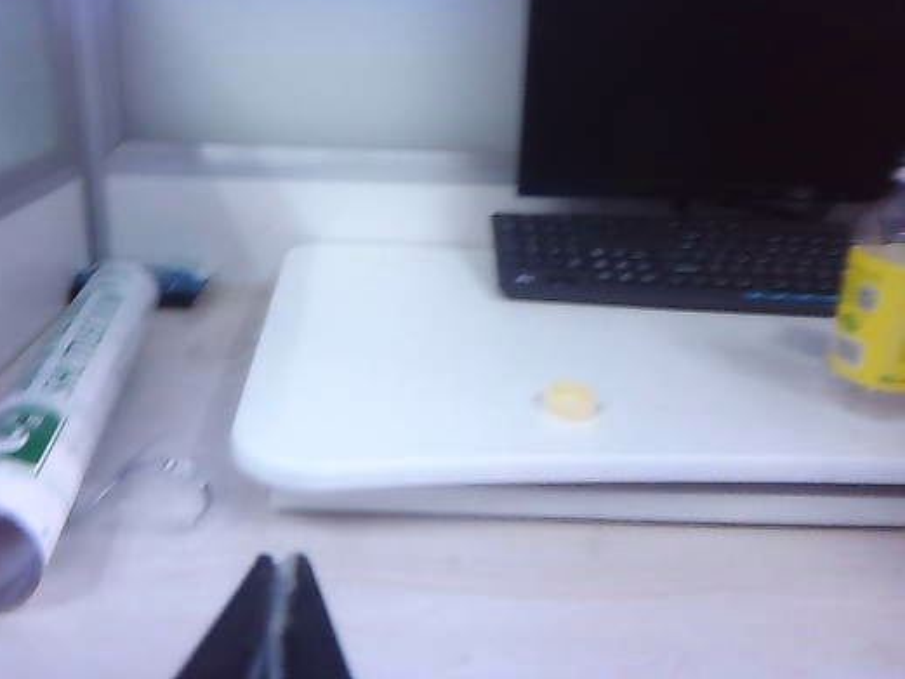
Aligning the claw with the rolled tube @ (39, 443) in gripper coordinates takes 176 millimetres to the left and 224 millimetres down.
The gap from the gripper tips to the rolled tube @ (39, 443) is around 395 millimetres.
